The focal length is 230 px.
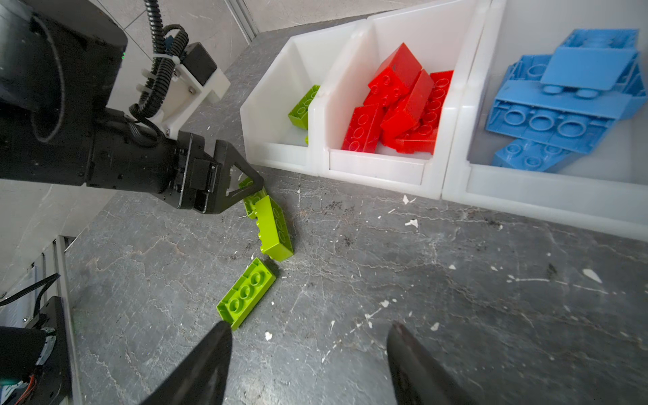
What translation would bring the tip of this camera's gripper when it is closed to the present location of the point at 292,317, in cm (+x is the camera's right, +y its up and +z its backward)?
(-1.6, -5.2, -12.0)

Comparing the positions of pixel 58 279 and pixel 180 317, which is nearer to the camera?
pixel 180 317

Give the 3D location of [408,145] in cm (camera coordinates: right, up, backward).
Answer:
(10.0, 5.4, -23.1)

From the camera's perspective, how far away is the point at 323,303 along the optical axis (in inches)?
8.25

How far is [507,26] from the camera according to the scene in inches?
8.22

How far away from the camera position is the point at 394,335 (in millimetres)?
87

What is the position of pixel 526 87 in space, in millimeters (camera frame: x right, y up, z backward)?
(154, 76, -161)

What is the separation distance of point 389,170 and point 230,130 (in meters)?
0.348

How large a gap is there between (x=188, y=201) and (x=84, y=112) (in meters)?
0.089

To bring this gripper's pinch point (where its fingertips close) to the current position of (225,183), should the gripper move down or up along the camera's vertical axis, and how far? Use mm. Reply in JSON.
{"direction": "up", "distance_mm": 67}

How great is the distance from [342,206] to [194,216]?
24.0cm

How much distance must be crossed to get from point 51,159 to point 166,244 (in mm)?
224

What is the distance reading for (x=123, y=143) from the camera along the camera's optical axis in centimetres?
18.1

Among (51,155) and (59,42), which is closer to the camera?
(59,42)

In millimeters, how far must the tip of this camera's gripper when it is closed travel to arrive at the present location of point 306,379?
125

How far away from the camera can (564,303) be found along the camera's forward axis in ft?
0.481

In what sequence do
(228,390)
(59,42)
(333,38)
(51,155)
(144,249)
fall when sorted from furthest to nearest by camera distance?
1. (144,249)
2. (333,38)
3. (228,390)
4. (51,155)
5. (59,42)

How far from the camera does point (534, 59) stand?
18.8cm

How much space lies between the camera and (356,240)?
0.226 m

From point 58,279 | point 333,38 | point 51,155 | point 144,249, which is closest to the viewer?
point 51,155

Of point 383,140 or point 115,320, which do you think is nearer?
point 383,140

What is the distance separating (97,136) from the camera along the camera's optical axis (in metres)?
0.167

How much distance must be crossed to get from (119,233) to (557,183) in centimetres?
59.2

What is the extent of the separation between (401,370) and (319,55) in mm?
359

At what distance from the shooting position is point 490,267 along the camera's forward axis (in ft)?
0.563

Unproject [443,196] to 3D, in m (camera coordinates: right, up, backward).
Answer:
(0.106, 0.003, -0.180)

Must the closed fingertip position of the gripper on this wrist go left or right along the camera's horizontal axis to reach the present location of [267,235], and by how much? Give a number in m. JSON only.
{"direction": "left", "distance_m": 0.044}
